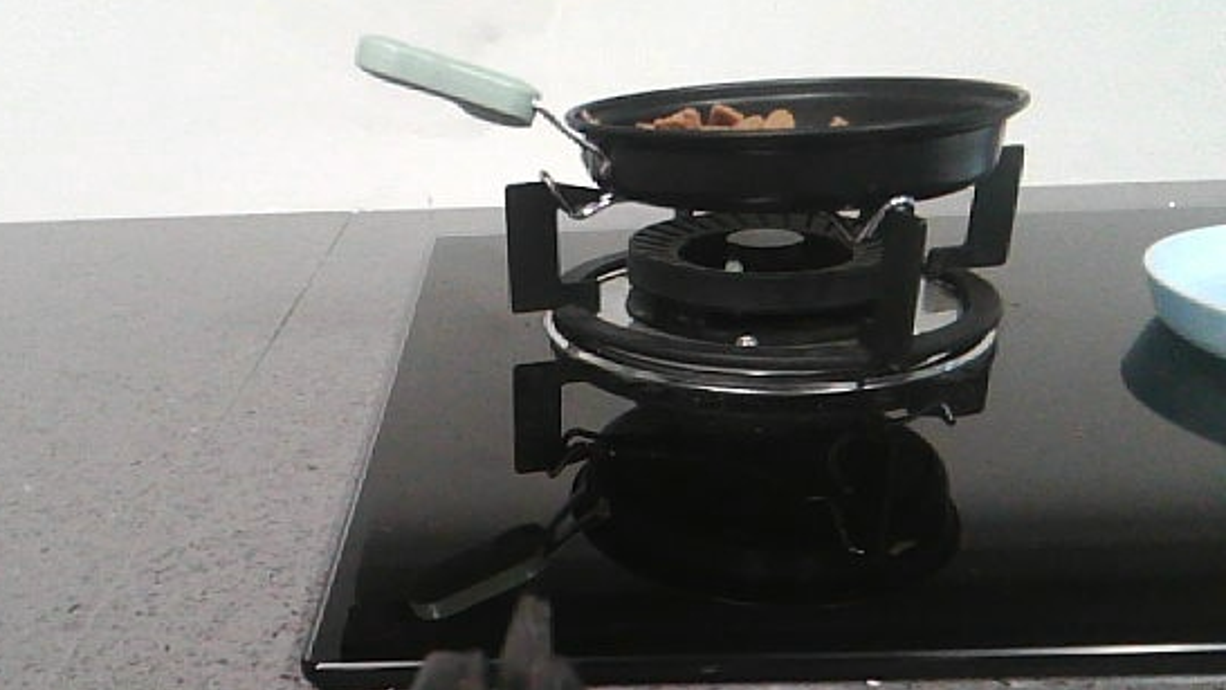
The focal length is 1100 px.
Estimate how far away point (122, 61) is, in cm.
67.5
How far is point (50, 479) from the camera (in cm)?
36.0
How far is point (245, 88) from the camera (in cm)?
68.1
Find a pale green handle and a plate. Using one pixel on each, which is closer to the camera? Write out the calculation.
Pale green handle: at (495, 95), depth ≈ 38.5 cm
Plate: at (1188, 261), depth ≈ 45.2 cm
Compare the depths: 38.5 < 45.2
Closer to the camera: pale green handle
